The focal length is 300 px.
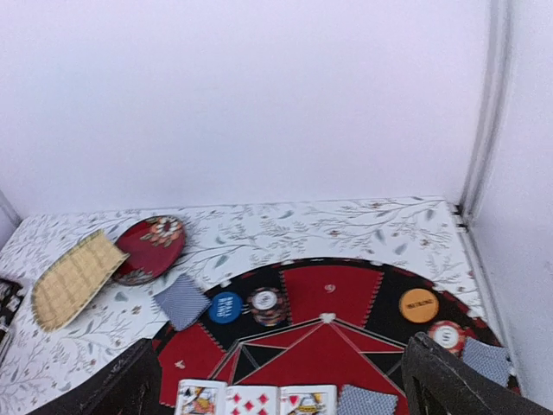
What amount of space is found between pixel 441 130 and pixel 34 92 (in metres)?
0.73

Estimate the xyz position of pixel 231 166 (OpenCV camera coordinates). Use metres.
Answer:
(-0.078, -0.066, 0.487)

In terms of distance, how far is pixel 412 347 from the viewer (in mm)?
90

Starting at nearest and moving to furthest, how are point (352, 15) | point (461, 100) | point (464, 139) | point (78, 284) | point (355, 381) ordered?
point (355, 381) → point (352, 15) → point (461, 100) → point (464, 139) → point (78, 284)

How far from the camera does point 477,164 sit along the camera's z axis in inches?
15.46

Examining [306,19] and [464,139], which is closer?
[306,19]

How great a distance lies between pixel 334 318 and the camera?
34.0cm

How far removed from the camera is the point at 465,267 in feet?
1.15

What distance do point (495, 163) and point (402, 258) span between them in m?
0.21

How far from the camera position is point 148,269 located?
0.45 meters

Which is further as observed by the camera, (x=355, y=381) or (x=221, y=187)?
(x=221, y=187)

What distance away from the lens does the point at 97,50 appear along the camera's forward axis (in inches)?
14.19

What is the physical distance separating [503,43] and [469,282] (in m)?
0.32

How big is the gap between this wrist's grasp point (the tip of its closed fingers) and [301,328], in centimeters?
26.5

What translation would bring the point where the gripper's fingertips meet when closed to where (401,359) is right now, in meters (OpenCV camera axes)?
(0.138, 0.121, 0.188)

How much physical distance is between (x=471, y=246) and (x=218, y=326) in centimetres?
40.0

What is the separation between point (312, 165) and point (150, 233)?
316 mm

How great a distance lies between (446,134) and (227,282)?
0.40 m

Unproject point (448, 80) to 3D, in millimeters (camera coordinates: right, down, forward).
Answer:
(236, -173, 336)

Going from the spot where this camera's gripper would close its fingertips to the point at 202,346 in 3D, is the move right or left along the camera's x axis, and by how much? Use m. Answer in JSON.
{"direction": "left", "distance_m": 0.097}

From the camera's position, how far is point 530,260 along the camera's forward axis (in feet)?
0.91

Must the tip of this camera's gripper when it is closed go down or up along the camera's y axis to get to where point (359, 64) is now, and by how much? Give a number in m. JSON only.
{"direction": "up", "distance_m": 0.238}

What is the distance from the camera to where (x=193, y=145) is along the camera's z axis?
467 mm

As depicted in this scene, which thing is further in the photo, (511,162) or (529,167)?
(511,162)

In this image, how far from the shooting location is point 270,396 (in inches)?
10.87

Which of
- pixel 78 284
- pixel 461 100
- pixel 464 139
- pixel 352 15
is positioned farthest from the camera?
pixel 78 284

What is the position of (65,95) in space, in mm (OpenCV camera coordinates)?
(-390, -202, 416)
